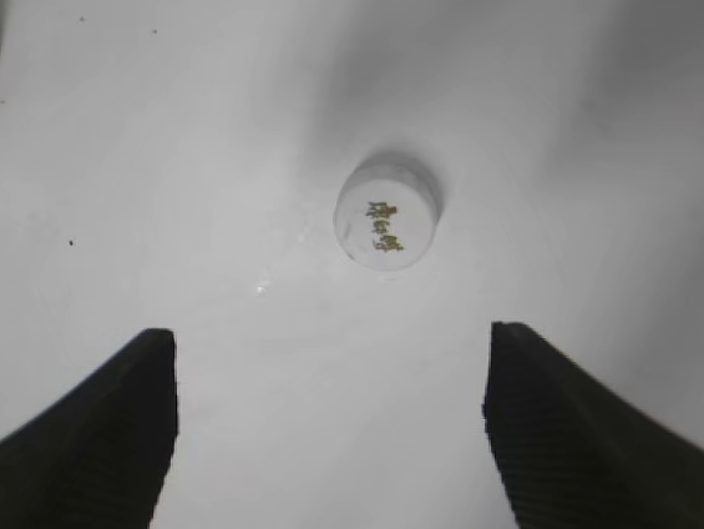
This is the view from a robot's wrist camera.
Input: How far is the surface at x=665, y=149 from me, looking through this camera?
Output: 16.2 cm
Input: Relative to the camera, is the surface at x=536, y=227 farther off than the surface at x=297, y=384? Yes or no?
Output: no
Input: Is the distance from the camera to the surface at x=339, y=510 greater than the distance to the surface at x=325, y=53? Yes or no?
Output: yes
Input: From the camera, how far is the surface at x=52, y=488?
Output: 7.1 cm
Input: Camera-to-surface at x=439, y=255 range?
Output: 18.5 cm
